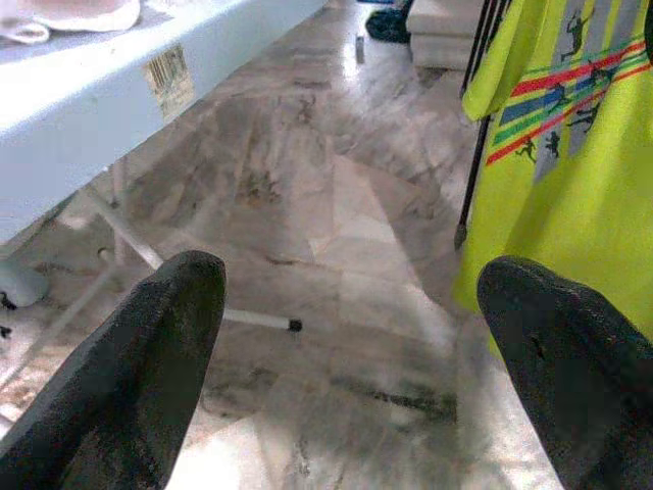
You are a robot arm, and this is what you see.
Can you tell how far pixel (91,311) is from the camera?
909mm

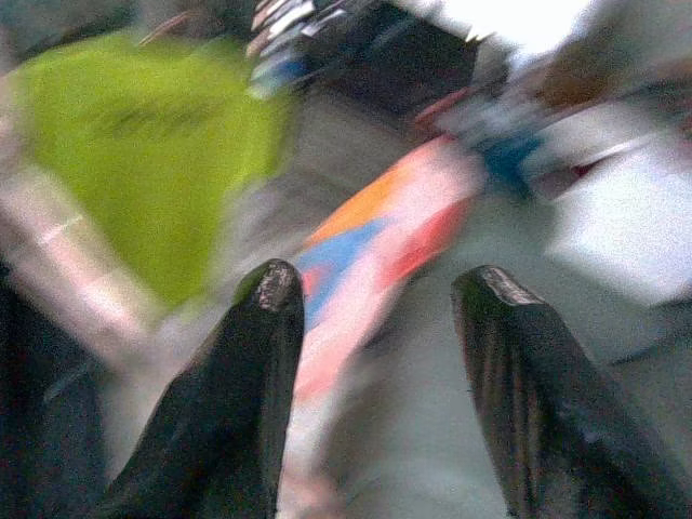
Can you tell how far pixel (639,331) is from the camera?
897mm

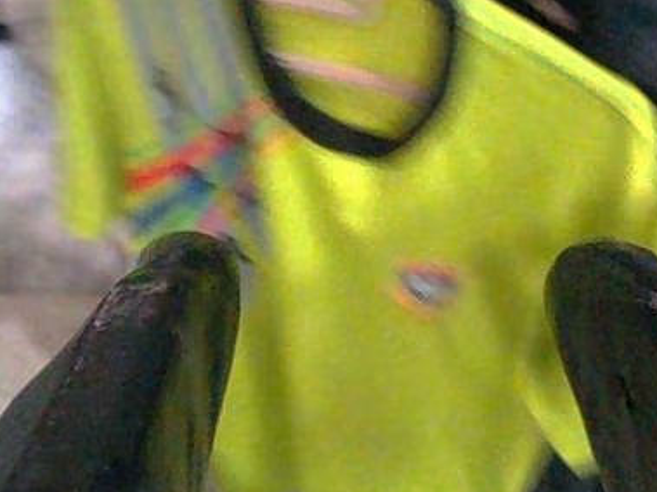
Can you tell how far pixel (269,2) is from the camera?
390mm

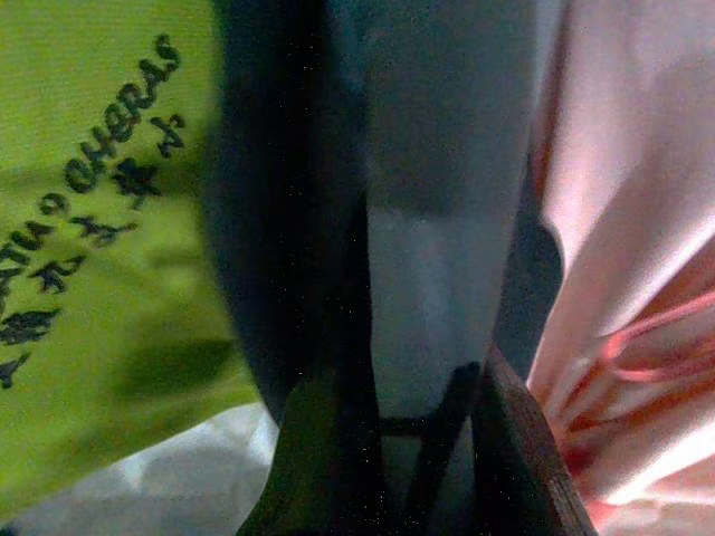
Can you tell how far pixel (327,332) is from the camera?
70mm

